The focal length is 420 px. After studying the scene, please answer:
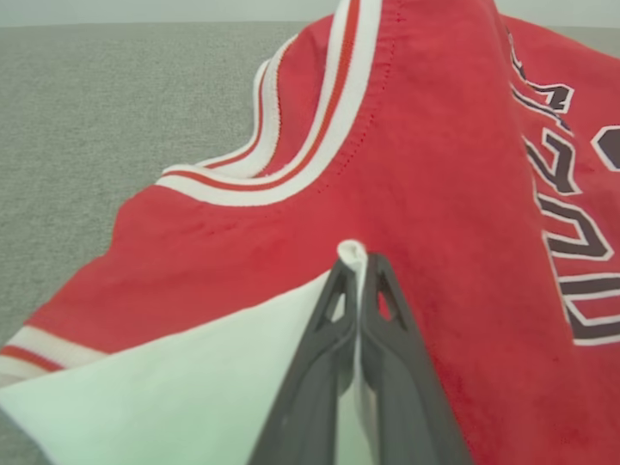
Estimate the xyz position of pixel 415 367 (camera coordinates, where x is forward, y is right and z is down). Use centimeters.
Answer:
(7.1, 1.9, 2.4)

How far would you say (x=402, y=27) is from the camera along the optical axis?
13.7 cm

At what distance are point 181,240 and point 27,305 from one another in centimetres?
5.0

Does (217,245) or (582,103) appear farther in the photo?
(582,103)

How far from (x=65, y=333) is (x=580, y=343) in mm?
146

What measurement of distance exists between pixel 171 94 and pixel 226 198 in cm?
9.5

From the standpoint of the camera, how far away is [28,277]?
0.462 ft

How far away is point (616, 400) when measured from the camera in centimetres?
10.2

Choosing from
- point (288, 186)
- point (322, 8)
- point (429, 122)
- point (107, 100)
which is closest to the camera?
point (429, 122)

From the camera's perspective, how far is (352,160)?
14.1 cm

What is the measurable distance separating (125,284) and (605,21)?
0.626 meters

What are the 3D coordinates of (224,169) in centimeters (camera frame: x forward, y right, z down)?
(16.5, -3.2, -2.4)

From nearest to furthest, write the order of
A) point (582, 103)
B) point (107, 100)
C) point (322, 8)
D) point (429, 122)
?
point (429, 122)
point (582, 103)
point (107, 100)
point (322, 8)

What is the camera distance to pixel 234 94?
0.217 m

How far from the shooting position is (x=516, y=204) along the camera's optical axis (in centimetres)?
11.5

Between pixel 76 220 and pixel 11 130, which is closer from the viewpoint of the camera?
pixel 76 220

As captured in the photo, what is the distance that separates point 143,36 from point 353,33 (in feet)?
0.599

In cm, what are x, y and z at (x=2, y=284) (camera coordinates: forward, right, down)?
(13.9, -9.7, 1.7)

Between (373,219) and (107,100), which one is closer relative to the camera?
(373,219)

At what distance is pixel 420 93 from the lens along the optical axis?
13.4 cm

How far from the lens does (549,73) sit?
0.202 m

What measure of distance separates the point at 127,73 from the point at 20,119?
5.8 cm

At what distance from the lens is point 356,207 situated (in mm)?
136
